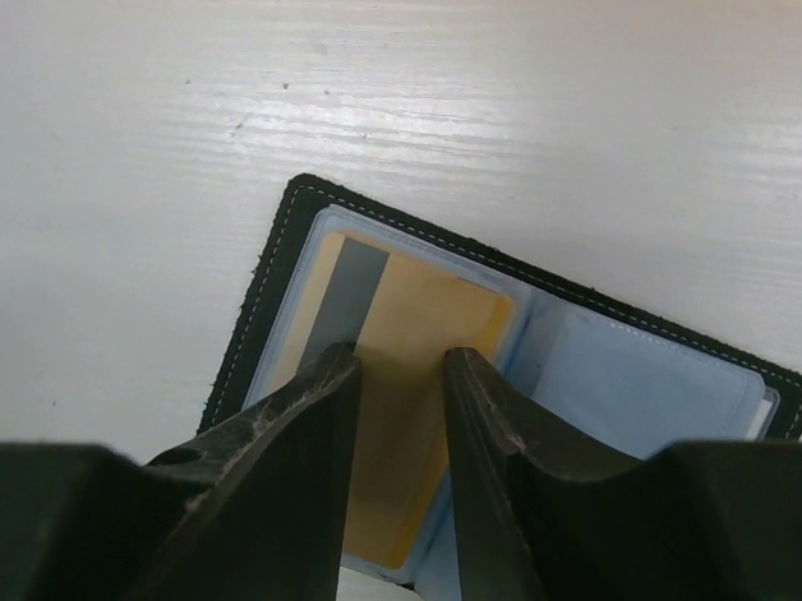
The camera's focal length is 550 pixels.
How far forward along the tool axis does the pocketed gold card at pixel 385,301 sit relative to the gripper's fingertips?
1.1 centimetres.
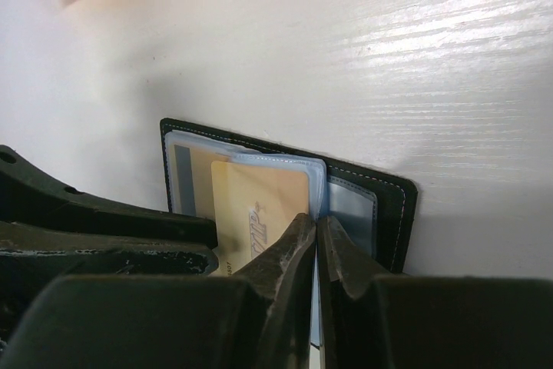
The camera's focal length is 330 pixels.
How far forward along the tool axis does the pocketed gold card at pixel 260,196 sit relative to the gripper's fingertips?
1.9 centimetres.
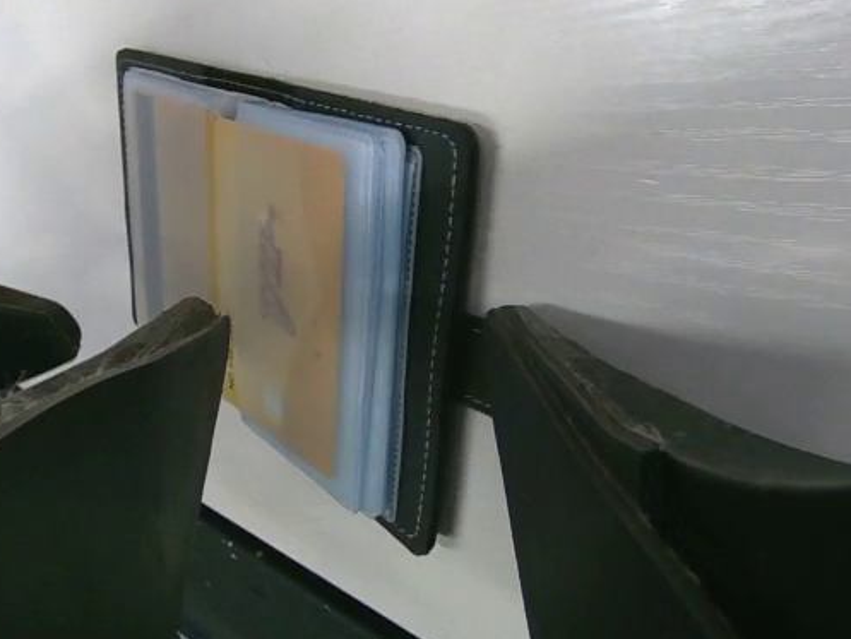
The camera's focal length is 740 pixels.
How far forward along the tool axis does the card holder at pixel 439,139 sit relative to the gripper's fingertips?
3.2 centimetres.
